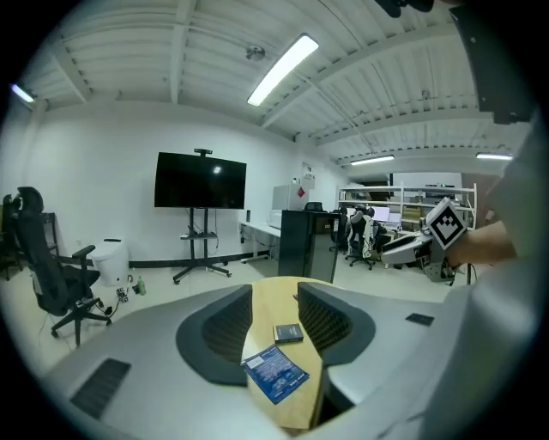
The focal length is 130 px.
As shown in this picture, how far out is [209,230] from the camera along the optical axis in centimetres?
299.2

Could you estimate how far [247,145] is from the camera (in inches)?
137.35

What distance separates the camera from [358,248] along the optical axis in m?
3.527

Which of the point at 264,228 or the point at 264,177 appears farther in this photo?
the point at 264,177

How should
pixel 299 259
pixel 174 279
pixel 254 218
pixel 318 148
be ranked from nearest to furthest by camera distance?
pixel 299 259 → pixel 174 279 → pixel 254 218 → pixel 318 148

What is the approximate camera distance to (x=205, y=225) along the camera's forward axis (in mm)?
2554

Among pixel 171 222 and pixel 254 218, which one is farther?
pixel 254 218

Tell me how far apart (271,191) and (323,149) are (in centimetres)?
345.2

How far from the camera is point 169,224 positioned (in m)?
2.416

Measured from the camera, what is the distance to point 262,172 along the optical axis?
150.36 inches

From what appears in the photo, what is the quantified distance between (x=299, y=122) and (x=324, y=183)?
278.3cm

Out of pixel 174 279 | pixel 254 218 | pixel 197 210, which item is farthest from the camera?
pixel 254 218

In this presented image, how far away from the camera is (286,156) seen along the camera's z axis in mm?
4336

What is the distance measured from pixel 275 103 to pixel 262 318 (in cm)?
425.0

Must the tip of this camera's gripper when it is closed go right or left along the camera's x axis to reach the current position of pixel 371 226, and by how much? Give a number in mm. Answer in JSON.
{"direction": "right", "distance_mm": 2634}

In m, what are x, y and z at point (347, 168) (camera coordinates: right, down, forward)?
(4.027, -2.689, 6.691)

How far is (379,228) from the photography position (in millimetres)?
3357

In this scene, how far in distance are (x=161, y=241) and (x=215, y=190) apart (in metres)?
1.782

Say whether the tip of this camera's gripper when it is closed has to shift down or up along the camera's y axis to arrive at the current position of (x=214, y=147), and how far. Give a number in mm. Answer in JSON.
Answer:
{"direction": "up", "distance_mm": 1832}

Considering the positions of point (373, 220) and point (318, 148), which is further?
point (318, 148)

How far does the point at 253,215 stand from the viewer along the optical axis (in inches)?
146.68

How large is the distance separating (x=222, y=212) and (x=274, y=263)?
196.4 centimetres

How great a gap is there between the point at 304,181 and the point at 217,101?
3.809 m

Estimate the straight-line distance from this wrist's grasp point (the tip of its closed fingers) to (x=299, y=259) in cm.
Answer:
133.1

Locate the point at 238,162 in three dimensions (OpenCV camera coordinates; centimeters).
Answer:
(-84.3, -113.9, 261.7)

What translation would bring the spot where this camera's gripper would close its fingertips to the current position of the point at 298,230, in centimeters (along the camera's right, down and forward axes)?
(21.9, 11.1, 126.2)

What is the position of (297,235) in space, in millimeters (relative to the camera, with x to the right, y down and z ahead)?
(212, 214, 1395)
